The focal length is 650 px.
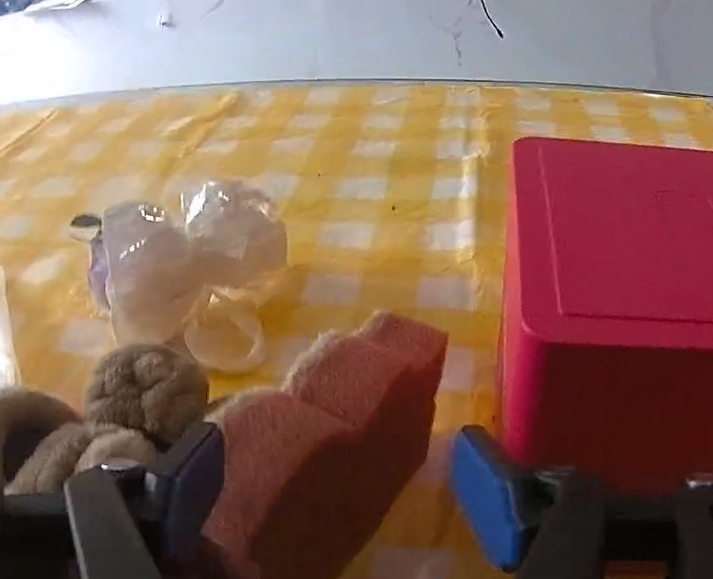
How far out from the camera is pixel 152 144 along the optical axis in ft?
1.759

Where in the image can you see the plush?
[104,436]

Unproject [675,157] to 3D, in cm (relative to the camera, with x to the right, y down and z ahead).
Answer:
(12.0, -4.9, 22.5)

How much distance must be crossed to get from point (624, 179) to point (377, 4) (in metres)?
1.561

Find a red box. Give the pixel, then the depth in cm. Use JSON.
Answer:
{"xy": [677, 304], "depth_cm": 16.2}

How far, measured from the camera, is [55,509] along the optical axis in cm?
8.4

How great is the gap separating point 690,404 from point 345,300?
218mm

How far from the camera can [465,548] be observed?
0.773ft

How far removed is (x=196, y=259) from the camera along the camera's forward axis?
0.317 metres

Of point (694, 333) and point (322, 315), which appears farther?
point (322, 315)

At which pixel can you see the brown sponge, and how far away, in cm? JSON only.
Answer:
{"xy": [342, 436], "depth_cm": 18.5}

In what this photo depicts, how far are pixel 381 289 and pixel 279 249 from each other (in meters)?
0.060

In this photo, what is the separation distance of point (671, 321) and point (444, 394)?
150mm

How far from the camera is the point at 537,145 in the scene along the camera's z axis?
9.38 inches

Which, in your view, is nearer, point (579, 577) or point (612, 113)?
point (579, 577)

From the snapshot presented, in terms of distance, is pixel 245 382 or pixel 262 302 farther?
pixel 262 302

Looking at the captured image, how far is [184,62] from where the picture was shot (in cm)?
176.2

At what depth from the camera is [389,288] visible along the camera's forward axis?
1.183ft

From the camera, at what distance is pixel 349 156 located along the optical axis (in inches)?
19.27

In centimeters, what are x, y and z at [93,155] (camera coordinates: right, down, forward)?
(-22.6, -11.5, 53.3)
